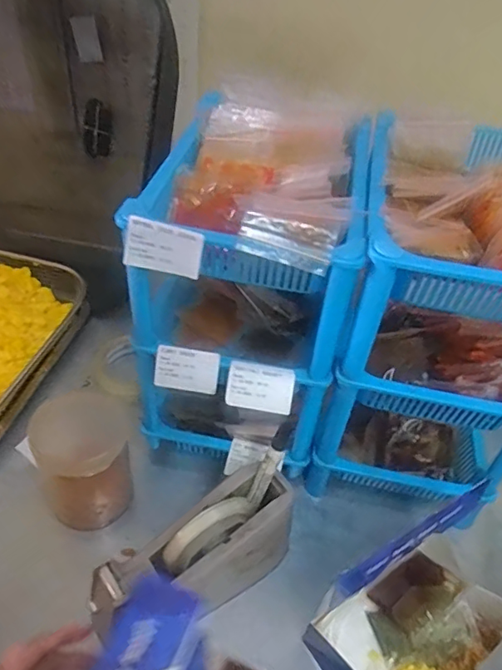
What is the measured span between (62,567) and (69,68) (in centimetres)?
71.5

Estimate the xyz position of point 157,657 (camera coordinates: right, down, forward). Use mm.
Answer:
(-62, 214, 348)

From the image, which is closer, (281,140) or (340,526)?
(281,140)

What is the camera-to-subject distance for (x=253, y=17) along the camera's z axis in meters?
0.71

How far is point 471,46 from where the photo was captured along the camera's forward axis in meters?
0.77

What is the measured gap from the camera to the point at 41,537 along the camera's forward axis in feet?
1.86

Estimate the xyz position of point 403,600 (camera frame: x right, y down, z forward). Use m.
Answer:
(0.142, 0.247, 0.487)

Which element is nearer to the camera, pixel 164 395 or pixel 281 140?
pixel 281 140

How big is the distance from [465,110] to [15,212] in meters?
0.81

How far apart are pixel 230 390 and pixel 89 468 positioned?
0.506 ft

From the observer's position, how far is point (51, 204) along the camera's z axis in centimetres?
99.9

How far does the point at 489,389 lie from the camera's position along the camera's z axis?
46.4 cm

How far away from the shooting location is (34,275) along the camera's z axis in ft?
2.59

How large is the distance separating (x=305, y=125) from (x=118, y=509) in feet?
1.47

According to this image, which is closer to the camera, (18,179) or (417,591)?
(417,591)

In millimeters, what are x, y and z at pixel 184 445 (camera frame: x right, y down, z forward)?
(-79, 133, 627)

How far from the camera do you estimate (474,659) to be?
0.46 metres

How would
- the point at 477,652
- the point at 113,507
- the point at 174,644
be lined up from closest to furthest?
the point at 174,644 < the point at 477,652 < the point at 113,507

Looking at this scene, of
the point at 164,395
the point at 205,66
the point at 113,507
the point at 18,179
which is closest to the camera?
the point at 113,507

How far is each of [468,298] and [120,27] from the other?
63.1 centimetres

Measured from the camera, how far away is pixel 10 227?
97.9 cm

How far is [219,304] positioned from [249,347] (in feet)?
0.21

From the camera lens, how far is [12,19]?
78.9 cm
